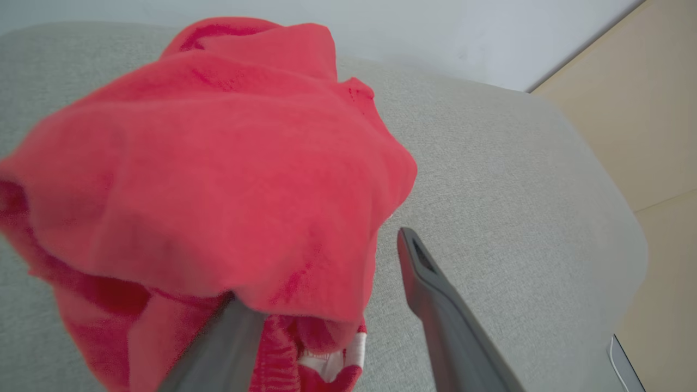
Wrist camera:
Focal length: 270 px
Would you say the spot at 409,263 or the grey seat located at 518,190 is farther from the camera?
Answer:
grey seat located at 518,190
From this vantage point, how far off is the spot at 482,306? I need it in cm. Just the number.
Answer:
21.8
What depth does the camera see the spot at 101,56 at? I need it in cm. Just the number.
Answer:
21.2
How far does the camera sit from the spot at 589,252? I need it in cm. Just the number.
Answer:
31.4
